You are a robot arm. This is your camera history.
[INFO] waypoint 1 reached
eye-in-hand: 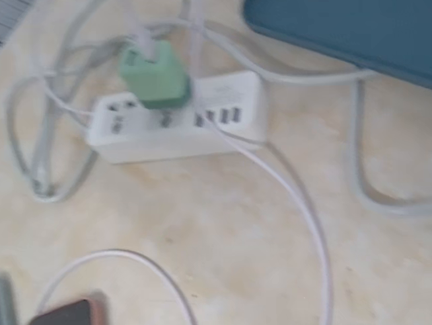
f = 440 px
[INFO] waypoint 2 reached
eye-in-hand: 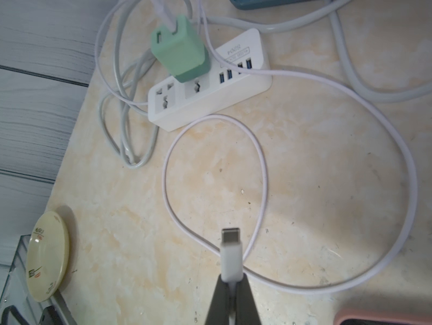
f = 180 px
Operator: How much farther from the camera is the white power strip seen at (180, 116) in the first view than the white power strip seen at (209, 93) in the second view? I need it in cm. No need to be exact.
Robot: 16
